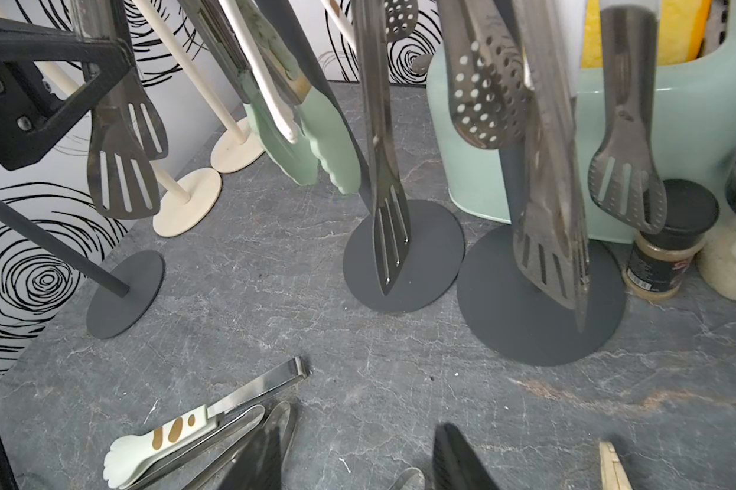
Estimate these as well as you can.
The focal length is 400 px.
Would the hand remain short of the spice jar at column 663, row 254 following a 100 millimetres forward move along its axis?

Yes.

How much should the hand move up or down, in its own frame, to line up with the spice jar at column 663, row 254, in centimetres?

Down 5.5 centimetres.

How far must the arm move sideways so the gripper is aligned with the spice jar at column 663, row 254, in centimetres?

Right 21.3 centimetres.

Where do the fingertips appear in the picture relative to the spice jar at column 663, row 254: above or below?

Below.

